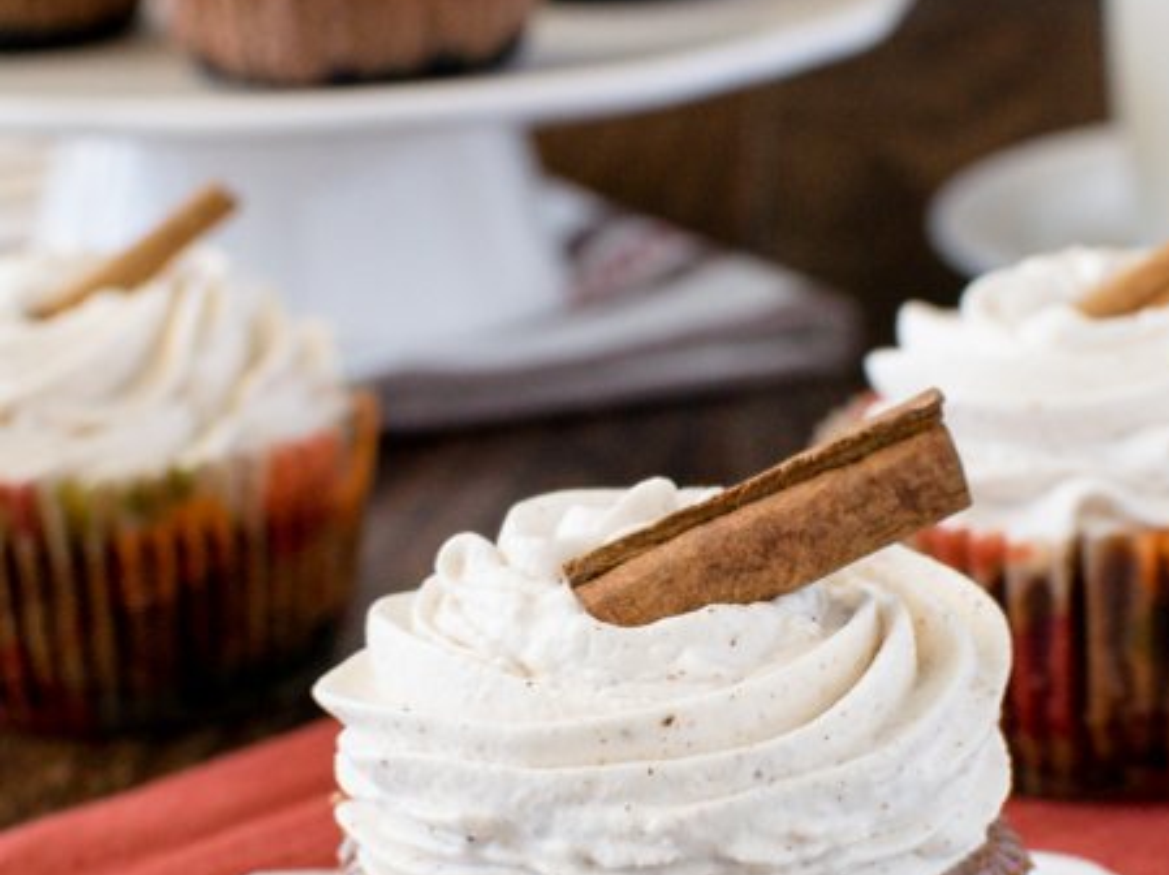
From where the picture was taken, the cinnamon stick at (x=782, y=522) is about 42.8 cm away.
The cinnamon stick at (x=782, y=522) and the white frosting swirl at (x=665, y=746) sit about 2.8 cm from each other.
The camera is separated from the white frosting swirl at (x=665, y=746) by 41.6 cm.
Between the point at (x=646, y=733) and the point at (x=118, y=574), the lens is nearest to the point at (x=646, y=733).
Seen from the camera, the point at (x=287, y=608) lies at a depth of 57.1 cm.
